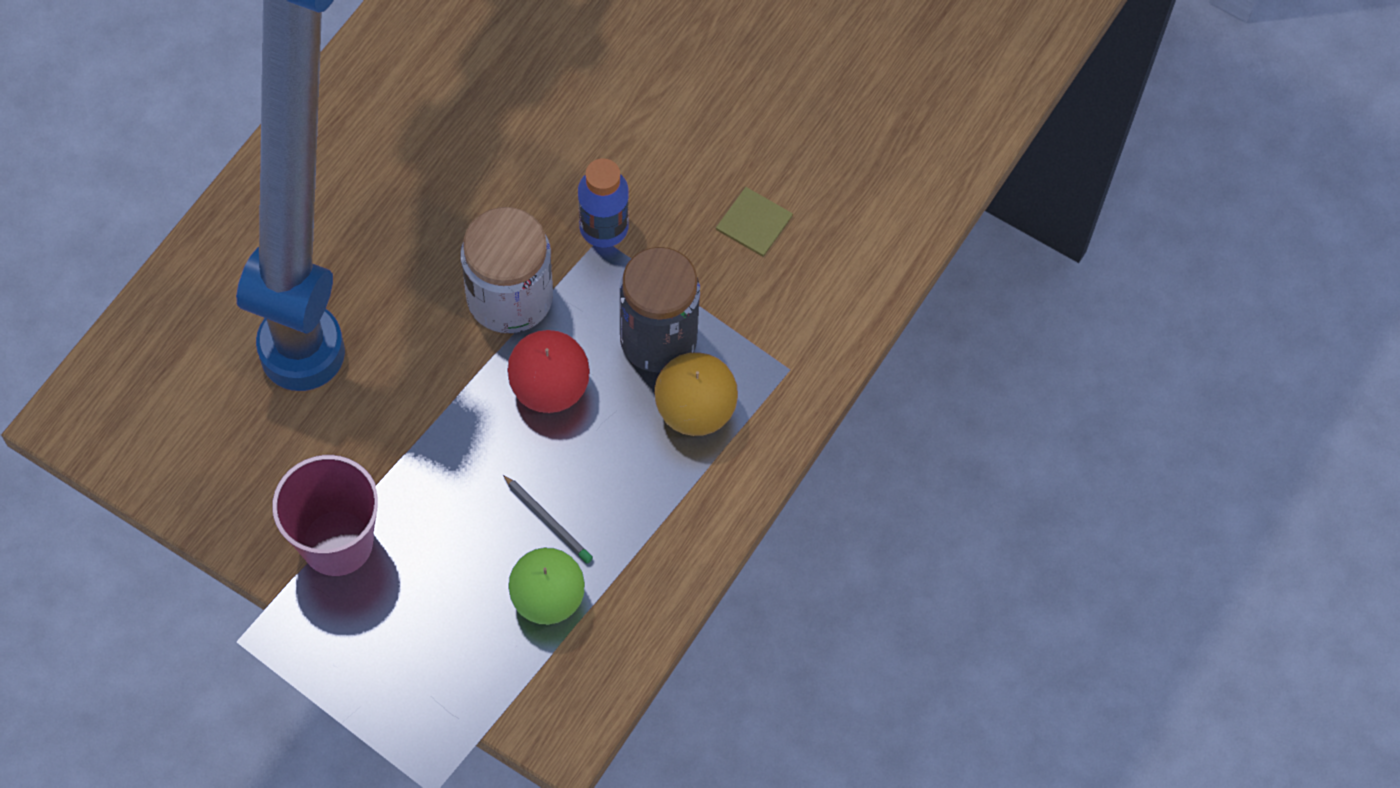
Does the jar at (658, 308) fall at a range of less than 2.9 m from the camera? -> yes
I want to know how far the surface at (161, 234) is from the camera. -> approximately 3.1 m
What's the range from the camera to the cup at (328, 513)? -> approximately 2.1 m
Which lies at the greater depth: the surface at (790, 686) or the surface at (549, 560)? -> the surface at (790, 686)
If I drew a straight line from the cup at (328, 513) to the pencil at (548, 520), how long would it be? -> approximately 0.2 m
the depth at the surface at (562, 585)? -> approximately 2.0 m
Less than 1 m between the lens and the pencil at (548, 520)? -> no
